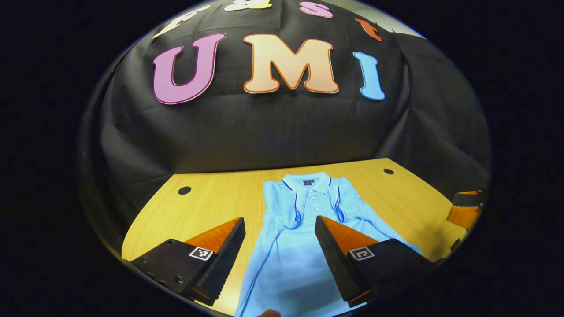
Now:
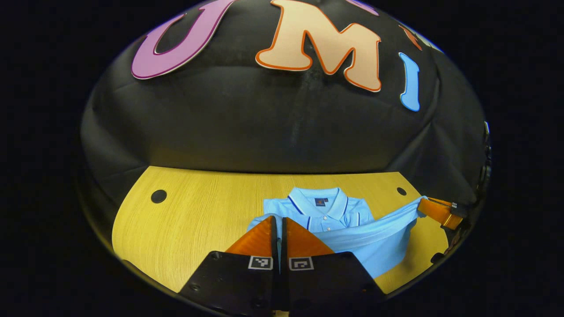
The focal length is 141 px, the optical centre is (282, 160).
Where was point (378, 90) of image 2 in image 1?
[336, 90]
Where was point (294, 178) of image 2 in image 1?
[288, 170]
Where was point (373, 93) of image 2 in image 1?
[333, 94]
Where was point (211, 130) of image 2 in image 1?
[222, 138]
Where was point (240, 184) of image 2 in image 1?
[247, 177]
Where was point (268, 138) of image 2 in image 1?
[262, 140]
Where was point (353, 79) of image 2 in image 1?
[312, 87]
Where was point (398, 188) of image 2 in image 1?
[385, 169]
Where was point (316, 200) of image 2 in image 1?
[304, 181]
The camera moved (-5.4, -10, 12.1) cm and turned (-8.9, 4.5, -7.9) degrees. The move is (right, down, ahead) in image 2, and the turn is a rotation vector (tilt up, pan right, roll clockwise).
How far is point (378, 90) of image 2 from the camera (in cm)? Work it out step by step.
In image 1: (336, 90)
Lens distortion: too large to triangulate
Estimated depth ≈ 26.3 cm
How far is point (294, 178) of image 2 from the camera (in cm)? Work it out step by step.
In image 1: (288, 170)
Lens distortion: small
Without the rotation = (288, 170) rotated by (8.9, -4.5, 7.9) degrees = (277, 148)
Shift in y = 148 - 178 = -30 px
Pixels from centre = 148 - 160 = -12 px
Depth = (focal length × move down - pixels from centre × move ahead) / shift = (141 × (-10) - (-12) × 12.1) / (-30) = (-1410 - (-145.2)) / (-30) = -1264.8 / (-30) = 42.2 cm
